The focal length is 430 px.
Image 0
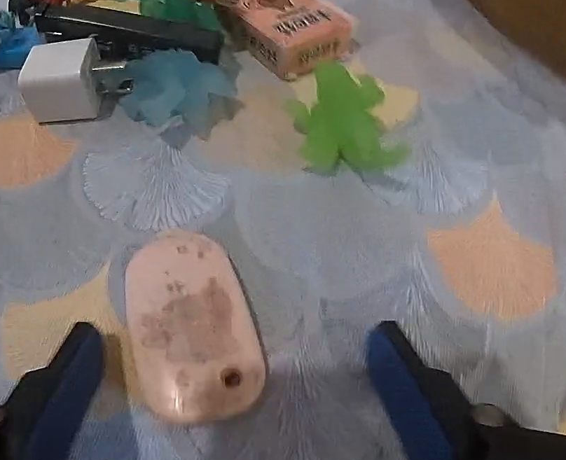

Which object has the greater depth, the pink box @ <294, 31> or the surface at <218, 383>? The pink box @ <294, 31>
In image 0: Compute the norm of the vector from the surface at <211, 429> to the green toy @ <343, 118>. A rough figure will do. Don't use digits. Eleven centimetres
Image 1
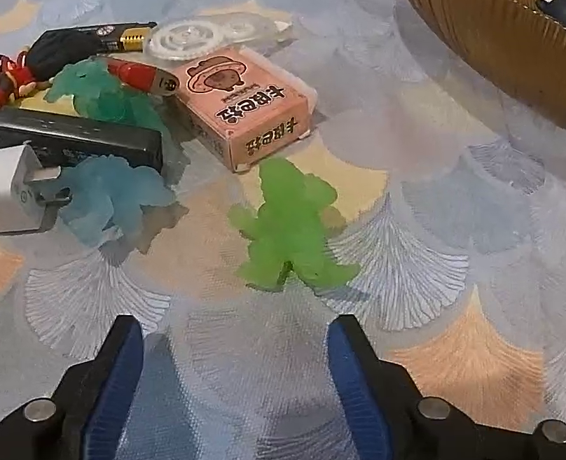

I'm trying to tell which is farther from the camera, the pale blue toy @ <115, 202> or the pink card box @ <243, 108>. The pink card box
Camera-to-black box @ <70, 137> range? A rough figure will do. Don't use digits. Fourteen centimetres
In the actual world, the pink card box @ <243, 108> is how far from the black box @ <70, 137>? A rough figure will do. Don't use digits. Seven centimetres
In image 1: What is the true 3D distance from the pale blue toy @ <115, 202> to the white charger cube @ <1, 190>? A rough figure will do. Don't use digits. Four centimetres
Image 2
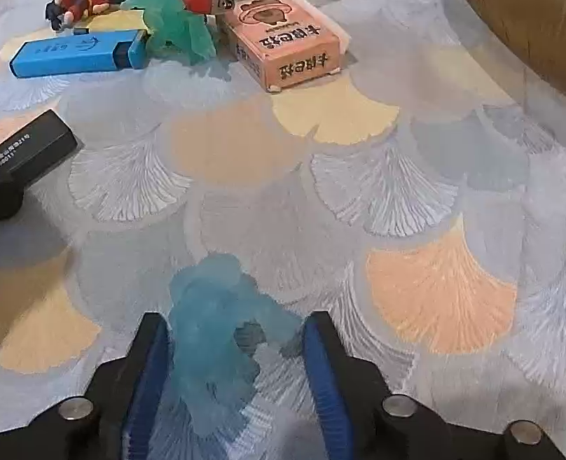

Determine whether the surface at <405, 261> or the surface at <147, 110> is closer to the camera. The surface at <405, 261>
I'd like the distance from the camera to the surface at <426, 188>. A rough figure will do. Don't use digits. Sixteen centimetres
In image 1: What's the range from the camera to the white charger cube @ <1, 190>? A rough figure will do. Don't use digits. Thirteen centimetres
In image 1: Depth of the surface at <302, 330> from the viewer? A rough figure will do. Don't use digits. Thirteen centimetres
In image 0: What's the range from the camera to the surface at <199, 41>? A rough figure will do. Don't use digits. Fifteen centimetres
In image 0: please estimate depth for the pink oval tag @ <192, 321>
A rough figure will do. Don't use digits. Eleven centimetres
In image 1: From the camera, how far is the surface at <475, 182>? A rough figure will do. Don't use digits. Sixteen centimetres
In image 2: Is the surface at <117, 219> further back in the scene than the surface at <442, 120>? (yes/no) No
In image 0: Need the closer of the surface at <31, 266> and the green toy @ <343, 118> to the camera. The surface at <31, 266>
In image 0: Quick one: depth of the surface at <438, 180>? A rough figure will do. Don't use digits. Sixteen centimetres
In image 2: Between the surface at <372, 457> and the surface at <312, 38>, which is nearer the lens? The surface at <372, 457>
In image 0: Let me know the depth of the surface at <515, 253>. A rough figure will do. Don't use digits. Fourteen centimetres
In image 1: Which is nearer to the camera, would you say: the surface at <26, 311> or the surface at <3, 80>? The surface at <26, 311>
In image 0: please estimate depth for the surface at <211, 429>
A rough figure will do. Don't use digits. Eleven centimetres
